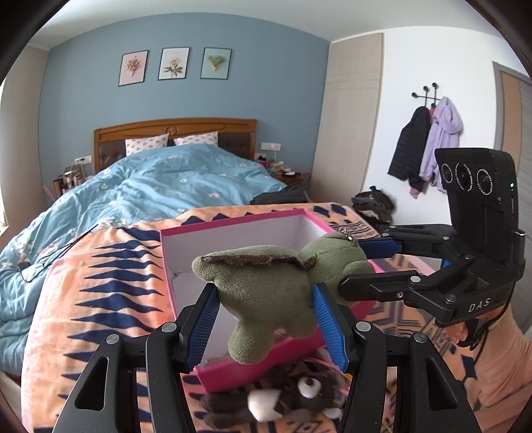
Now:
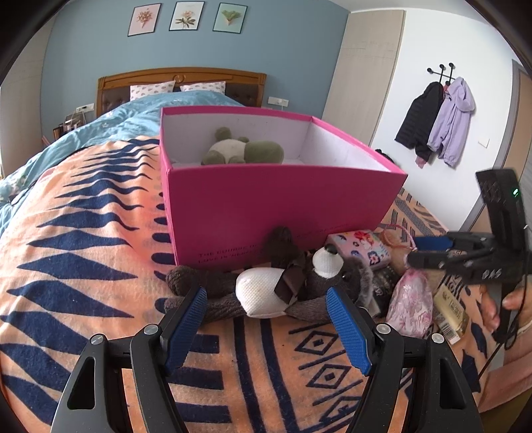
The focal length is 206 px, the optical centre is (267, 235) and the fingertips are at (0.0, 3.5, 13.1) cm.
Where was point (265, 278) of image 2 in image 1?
[267, 399]
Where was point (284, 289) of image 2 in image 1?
[280, 408]
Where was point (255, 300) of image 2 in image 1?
[262, 414]
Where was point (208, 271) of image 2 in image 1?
[228, 395]
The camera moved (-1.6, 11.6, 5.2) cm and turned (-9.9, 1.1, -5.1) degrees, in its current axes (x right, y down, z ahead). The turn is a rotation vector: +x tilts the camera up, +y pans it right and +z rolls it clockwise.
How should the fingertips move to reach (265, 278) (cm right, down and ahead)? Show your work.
Same point in image 1: (267, 399)
Lens distortion: too large to triangulate
Depth ≈ 14.4 cm
Right of the camera = (x - centre x) × depth / focal length = (265 - 267) × 14.4 / 206 = -0.1 cm
Down from the camera = (y - centre y) × depth / focal length = (278 - 235) × 14.4 / 206 = 3.0 cm
Offset = (right, down, depth) - fingertips = (-0.1, 3.0, 14.4) - (0.0, 3.5, 13.1) = (-0.1, -0.5, 1.3) cm
Between the fingers? maybe
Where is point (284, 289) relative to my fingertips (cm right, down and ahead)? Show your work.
Same point in image 1: (280, 408)
Lens distortion: too large to triangulate
Depth ≈ 13.8 cm
Right of the camera ≈ 1.1 cm
Down from the camera ≈ 3.8 cm
Offset = (right, down, depth) - fingertips = (1.1, 3.8, 13.8) - (0.0, 3.5, 13.1) = (1.1, 0.3, 0.7) cm
Between the fingers? maybe
